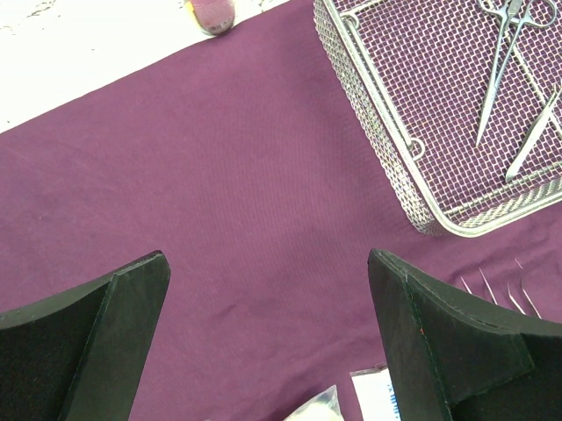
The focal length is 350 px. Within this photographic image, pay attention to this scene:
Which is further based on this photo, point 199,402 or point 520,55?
point 520,55

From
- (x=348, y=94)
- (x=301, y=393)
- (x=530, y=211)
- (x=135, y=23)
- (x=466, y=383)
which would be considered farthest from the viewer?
(x=135, y=23)

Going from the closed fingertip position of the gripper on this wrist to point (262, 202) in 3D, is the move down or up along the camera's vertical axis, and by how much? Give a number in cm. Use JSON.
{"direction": "up", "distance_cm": 3.0}

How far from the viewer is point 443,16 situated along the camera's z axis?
32.2 centimetres

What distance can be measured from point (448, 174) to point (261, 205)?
6.62 inches

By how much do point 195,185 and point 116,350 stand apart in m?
0.219

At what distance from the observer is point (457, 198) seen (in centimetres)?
30.3

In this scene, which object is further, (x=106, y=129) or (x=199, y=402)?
(x=106, y=129)

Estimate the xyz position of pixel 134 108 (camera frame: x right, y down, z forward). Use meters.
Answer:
(-0.139, -0.099, 0.317)

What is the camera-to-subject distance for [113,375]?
0.328 feet

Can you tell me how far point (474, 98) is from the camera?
1.024 ft

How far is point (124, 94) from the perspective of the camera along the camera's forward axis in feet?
1.045

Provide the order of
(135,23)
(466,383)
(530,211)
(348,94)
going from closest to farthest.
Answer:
(466,383) < (530,211) < (348,94) < (135,23)

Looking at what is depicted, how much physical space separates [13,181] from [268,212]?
23.4cm

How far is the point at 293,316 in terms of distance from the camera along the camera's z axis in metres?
0.293

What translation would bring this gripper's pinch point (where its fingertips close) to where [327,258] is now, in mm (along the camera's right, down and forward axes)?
(45, 19, 149)

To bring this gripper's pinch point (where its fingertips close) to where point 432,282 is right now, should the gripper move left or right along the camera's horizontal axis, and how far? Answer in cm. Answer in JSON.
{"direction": "right", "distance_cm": 5.1}

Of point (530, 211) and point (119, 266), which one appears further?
point (119, 266)

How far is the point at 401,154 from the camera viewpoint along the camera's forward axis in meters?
0.243

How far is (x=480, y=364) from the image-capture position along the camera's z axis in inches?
2.62

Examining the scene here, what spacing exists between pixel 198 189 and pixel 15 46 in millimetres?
228

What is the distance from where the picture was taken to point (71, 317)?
0.264ft

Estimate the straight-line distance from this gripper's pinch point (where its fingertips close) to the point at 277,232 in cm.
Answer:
15.3

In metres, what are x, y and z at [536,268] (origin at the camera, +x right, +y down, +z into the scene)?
(0.217, 0.046, 0.294)

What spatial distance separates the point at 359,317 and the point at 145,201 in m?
0.213

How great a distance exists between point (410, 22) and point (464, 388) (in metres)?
0.342

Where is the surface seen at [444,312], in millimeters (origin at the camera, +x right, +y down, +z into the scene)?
(38, 23, 81)
